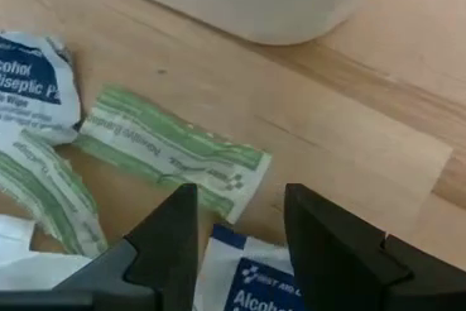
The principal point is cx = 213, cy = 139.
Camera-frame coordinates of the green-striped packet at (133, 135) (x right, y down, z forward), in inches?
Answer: [-0.9, 0.0, 4.6]
